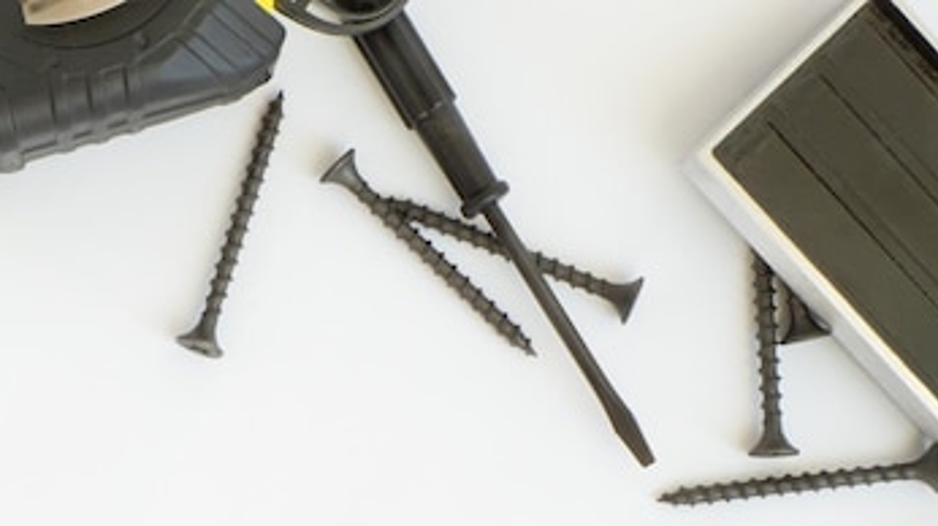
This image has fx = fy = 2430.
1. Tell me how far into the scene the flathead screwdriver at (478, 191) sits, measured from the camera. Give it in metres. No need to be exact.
Approximately 0.38 metres
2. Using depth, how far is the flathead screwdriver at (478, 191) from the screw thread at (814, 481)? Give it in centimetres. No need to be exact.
Approximately 8 centimetres
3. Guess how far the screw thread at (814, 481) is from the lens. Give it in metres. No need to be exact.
Approximately 0.40 metres
